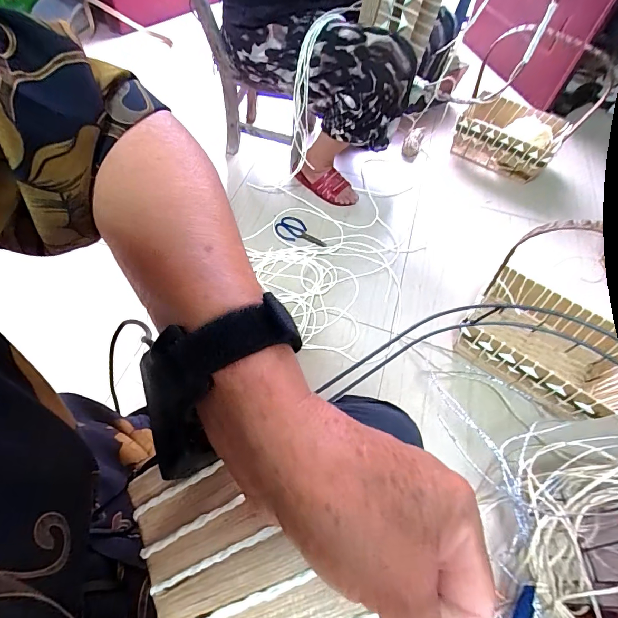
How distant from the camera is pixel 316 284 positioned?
1.093 metres

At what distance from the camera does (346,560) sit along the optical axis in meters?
0.127

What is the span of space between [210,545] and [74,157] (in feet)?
0.674

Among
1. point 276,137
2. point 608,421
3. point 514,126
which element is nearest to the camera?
point 608,421

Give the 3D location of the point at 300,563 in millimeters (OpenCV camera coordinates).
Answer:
(-4, 120, 182)

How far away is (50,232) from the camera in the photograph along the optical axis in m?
0.195

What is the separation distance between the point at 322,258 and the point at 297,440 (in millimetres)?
1026

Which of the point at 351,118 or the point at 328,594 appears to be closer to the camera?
the point at 328,594

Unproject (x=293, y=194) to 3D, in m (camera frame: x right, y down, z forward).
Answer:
(-0.055, -0.401, 1.301)

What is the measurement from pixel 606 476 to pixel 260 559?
756 millimetres

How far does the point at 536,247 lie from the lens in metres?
1.234

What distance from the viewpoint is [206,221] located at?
181 mm

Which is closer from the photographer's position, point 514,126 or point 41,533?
point 41,533

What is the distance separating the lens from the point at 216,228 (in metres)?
0.183

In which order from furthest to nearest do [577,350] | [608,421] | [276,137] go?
1. [276,137]
2. [577,350]
3. [608,421]

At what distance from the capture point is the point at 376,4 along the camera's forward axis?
0.939 metres

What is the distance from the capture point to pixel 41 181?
0.557 ft

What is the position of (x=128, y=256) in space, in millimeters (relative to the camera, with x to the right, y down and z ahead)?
(-96, -28, 192)

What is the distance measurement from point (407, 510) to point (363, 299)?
0.958m

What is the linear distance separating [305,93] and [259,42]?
0.573ft

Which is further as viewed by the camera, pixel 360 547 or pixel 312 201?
pixel 312 201

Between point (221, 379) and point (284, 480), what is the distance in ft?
0.151

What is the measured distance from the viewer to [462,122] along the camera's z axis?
1422 mm
